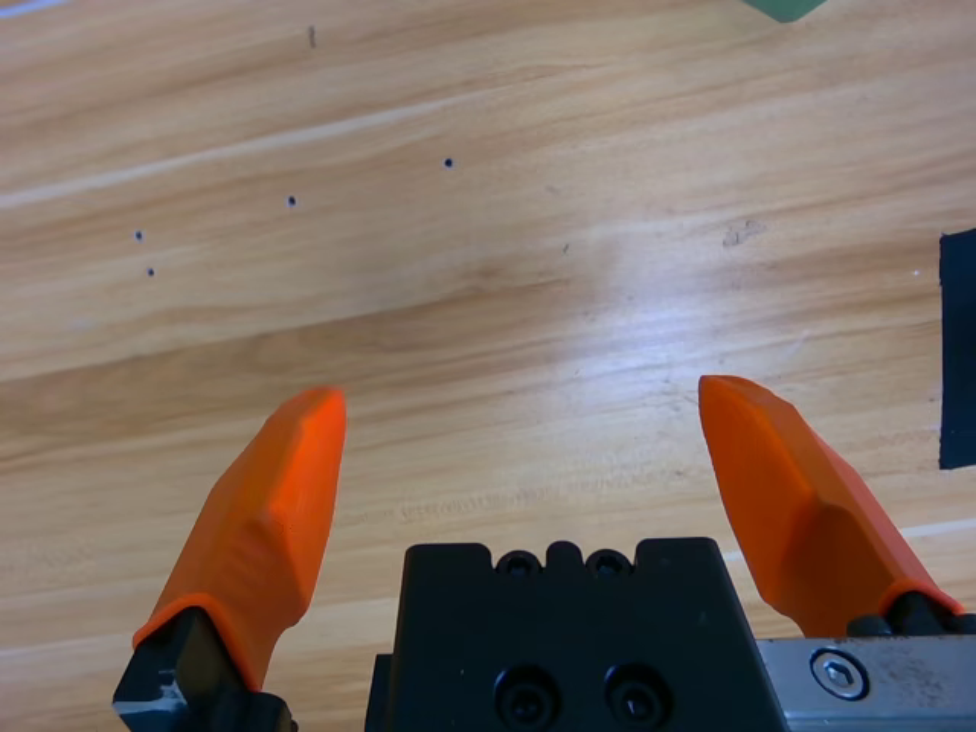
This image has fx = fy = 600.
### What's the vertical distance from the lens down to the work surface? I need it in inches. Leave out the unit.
10.0

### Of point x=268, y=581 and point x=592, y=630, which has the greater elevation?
point x=592, y=630

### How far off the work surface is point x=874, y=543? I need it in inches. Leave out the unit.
7.0

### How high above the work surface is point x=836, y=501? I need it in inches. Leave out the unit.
6.7

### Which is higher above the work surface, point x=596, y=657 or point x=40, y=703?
point x=596, y=657

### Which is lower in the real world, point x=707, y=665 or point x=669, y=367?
point x=669, y=367

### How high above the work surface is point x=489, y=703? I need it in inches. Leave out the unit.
8.1

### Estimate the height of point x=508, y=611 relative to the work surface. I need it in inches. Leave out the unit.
7.6

